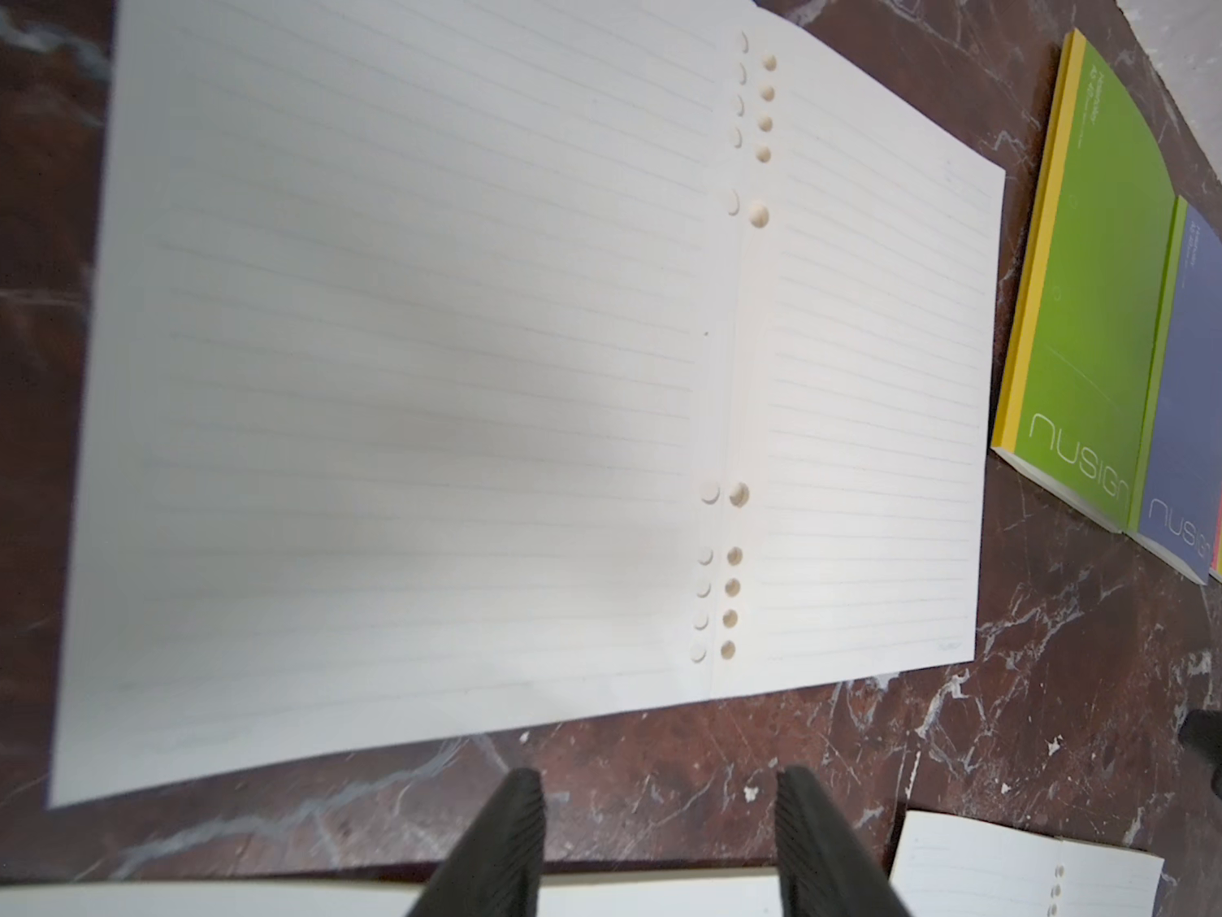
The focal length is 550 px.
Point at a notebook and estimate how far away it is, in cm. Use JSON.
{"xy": [536, 391], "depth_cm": 14.4}
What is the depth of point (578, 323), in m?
0.15
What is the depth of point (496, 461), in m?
0.14
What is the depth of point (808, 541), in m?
0.20
